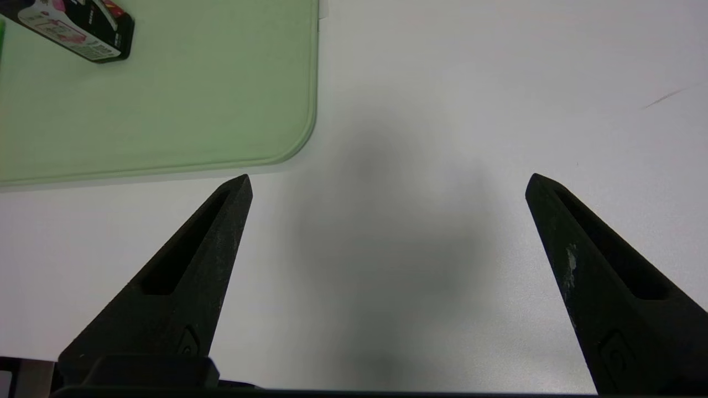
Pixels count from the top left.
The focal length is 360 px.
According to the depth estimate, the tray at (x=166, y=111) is 0.281 metres from the camera.
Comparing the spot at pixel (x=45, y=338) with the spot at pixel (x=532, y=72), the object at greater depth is the spot at pixel (x=45, y=338).
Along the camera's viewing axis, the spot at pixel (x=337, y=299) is 0.222 metres out.
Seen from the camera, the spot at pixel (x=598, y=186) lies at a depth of 0.189 metres.
